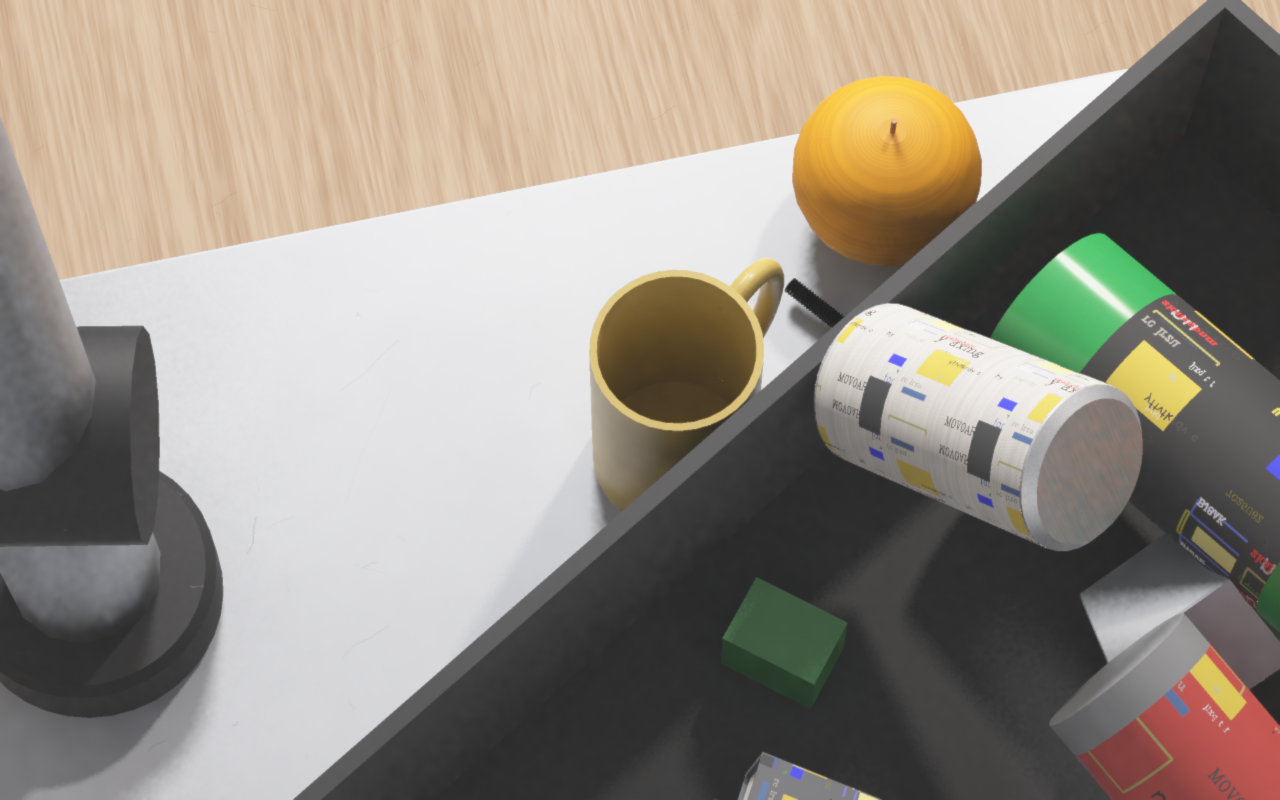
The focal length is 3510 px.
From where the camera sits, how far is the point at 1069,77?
92.23 inches

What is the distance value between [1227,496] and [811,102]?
100.0 cm

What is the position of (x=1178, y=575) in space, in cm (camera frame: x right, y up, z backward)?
(21.6, -7.1, -141.1)

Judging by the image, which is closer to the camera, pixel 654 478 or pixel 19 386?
pixel 19 386

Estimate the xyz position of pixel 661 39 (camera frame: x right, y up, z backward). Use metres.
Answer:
(0.014, 0.242, -2.353)

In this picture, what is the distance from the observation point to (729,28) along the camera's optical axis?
7.732ft

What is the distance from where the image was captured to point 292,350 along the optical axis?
5.011ft

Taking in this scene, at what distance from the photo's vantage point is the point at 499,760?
145.4 cm

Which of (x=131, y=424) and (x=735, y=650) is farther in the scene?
(x=735, y=650)

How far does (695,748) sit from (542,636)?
0.343 ft

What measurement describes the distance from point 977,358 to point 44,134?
3.686ft

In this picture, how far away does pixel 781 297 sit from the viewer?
147.9 cm

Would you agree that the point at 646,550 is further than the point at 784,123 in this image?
No

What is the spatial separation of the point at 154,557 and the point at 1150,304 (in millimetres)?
417

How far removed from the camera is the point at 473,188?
2311 mm

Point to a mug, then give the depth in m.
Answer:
[673,368], 1.504 m

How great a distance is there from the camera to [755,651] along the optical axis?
143.7 cm

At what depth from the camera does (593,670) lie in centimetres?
146.9
